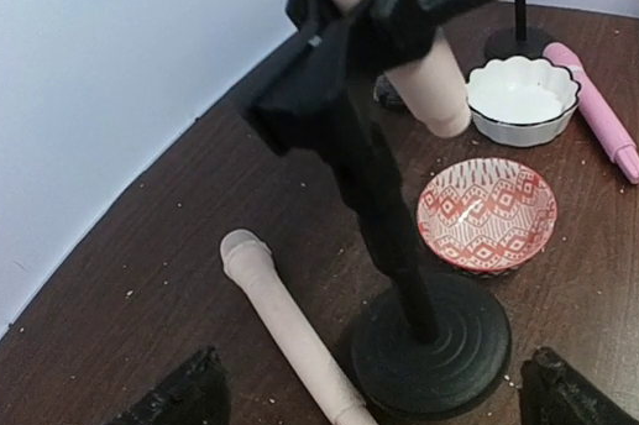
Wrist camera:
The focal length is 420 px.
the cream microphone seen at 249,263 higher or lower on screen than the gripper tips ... higher
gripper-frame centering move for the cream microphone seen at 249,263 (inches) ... 4.6 to the left / 6.0 down
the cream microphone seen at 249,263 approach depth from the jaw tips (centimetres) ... 22.9
